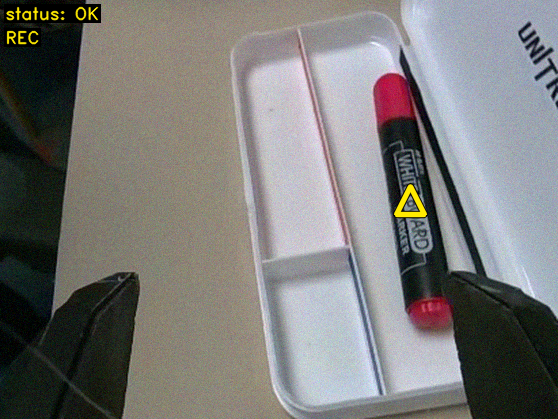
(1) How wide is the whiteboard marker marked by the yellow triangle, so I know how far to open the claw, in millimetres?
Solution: 16
